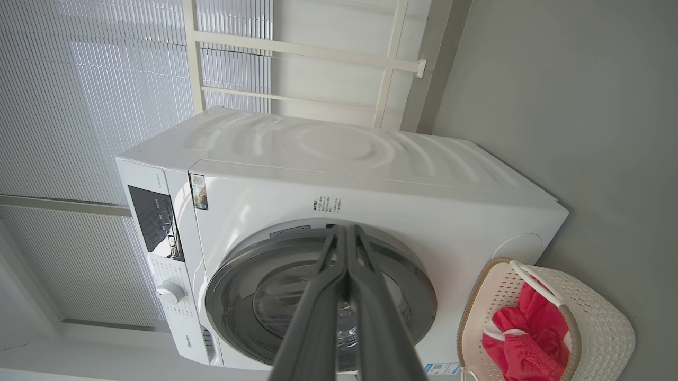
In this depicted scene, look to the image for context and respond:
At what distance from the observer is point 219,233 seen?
1.514 feet

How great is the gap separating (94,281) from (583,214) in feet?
8.315

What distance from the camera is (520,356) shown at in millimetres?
392

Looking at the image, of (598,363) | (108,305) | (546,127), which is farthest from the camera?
(108,305)

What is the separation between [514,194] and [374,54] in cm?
89.6

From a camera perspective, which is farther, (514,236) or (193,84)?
(193,84)

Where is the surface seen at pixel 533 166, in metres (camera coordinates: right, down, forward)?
(0.441, -0.051, 0.562)

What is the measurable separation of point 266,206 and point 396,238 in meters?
0.235

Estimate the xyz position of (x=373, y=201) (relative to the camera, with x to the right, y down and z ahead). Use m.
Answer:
(0.063, 0.020, 0.432)

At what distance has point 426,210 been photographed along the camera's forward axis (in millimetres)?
442

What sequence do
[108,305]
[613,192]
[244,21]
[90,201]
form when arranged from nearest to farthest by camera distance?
1. [613,192]
2. [244,21]
3. [90,201]
4. [108,305]

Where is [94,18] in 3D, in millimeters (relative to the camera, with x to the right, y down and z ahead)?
(-1023, -726, 1033)

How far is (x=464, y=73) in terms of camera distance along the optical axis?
90.0 cm

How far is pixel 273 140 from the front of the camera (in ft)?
1.860

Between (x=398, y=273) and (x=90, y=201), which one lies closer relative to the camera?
(x=398, y=273)

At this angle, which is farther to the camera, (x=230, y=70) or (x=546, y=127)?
(x=230, y=70)

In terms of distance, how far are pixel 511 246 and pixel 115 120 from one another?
166.7 centimetres

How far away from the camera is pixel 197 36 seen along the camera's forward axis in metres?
0.995

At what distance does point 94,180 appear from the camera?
4.540 ft

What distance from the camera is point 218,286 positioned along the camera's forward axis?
0.464 meters

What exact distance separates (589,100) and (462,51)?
1.946 ft

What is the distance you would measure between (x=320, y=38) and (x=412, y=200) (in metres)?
0.951

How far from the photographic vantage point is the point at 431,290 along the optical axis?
1.537 feet
